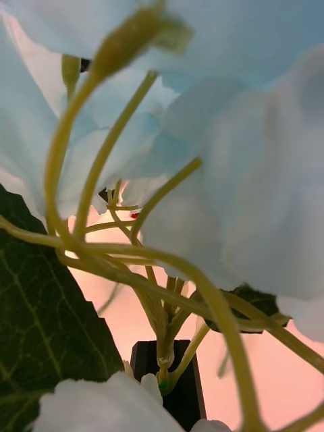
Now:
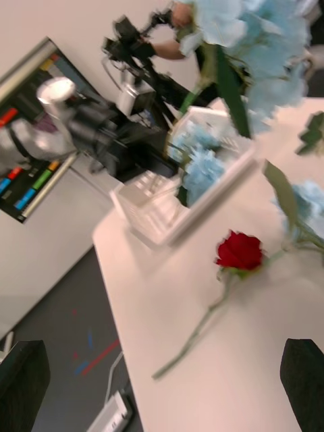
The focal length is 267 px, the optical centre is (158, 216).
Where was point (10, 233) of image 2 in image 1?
out of view
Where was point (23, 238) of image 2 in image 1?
out of view
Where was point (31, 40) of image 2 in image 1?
out of view
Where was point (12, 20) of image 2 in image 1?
out of view
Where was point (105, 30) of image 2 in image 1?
out of view
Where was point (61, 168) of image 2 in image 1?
out of view
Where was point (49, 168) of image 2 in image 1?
out of view
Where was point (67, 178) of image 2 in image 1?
out of view
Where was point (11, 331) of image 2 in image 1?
out of view
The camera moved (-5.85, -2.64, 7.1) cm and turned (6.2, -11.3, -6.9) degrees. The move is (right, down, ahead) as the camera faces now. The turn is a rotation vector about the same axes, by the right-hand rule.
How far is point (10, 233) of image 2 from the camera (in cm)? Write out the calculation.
Same point in image 1: out of view, so can't triangulate
Estimated depth ≈ 230.2 cm
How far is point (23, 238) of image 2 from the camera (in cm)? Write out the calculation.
Same point in image 1: out of view, so can't triangulate
Estimated depth ≈ 237.2 cm
